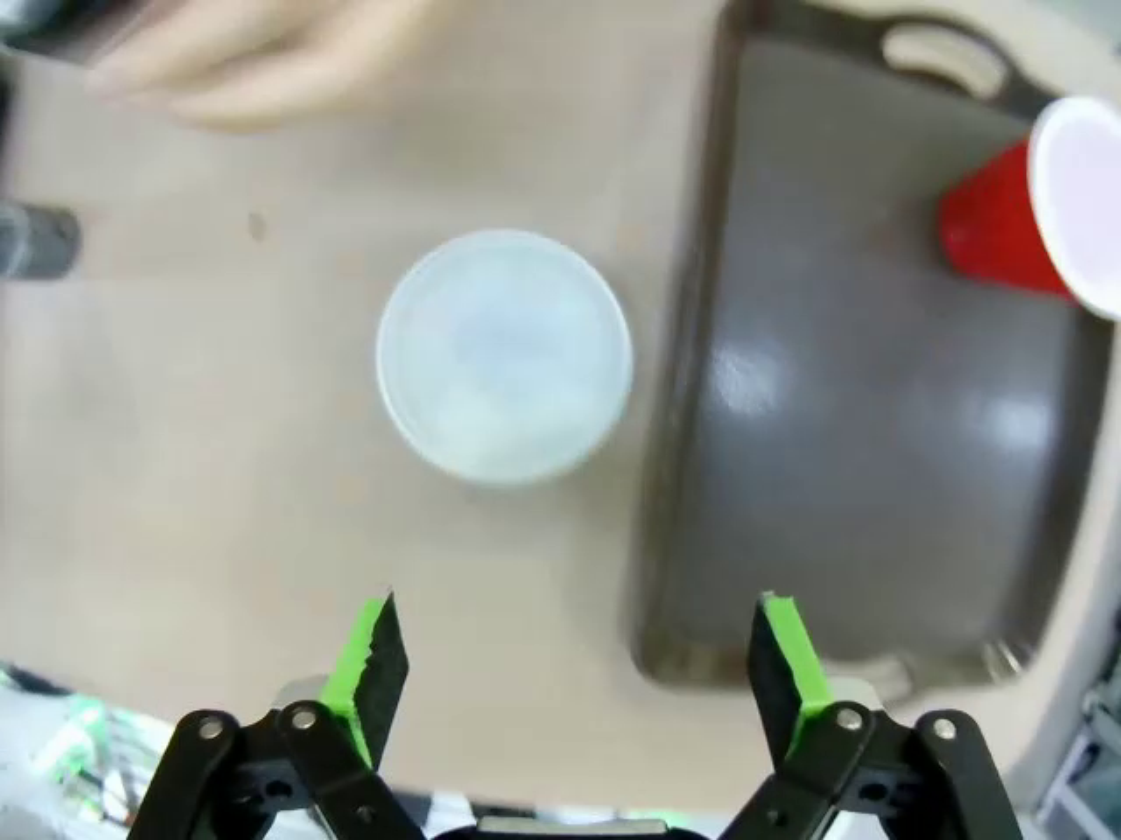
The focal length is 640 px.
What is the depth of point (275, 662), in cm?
35.9
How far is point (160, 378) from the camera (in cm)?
32.6
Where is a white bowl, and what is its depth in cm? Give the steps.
Position in the image: (503, 340)
Edge pixels: (505, 231), (505, 483)
Size in pixels = 483 - 231 = 252 px
Physical size ≈ 12.3 cm
Depth = focal length * physical size / size in pixels = 640 * 12.3 / 252 = 31.2 cm
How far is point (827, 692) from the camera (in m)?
0.097
